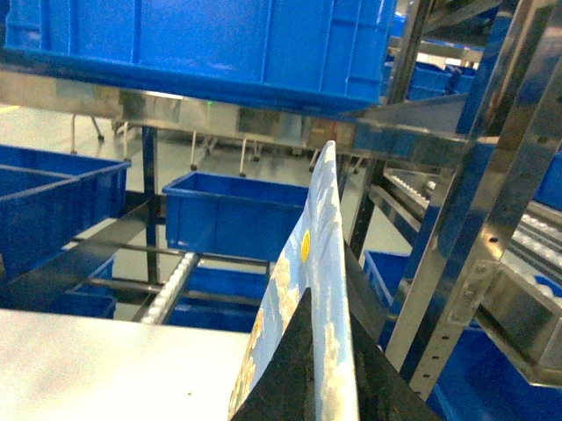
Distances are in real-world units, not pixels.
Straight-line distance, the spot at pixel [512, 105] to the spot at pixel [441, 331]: 37.0 centimetres.
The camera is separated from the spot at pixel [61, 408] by 40.8 centimetres.
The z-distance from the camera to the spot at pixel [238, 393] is 17.2 centimetres.
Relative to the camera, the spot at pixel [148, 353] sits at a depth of 49.0 centimetres.
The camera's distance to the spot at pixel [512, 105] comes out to 40.1 centimetres.
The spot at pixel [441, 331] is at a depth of 58.5 centimetres.
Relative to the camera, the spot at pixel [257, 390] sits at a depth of 6.4 centimetres.
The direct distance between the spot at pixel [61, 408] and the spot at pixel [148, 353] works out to 11.2 centimetres.
